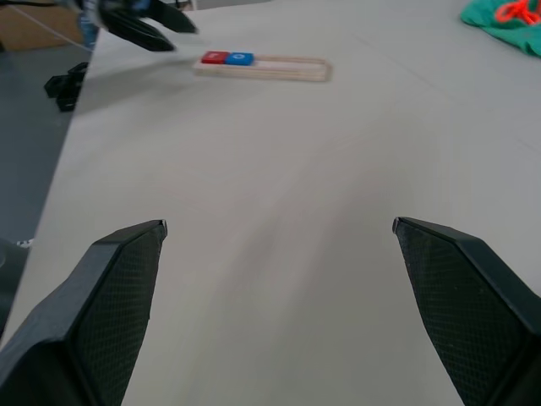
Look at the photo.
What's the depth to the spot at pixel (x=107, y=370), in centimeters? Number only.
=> 6.2
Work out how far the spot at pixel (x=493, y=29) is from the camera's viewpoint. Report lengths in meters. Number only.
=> 0.490
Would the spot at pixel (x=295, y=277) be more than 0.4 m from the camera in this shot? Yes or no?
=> No.
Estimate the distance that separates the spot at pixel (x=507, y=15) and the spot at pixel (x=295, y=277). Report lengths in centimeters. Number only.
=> 56.1
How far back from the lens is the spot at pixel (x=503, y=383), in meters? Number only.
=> 0.059
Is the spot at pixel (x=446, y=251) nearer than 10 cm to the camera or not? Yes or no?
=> Yes.
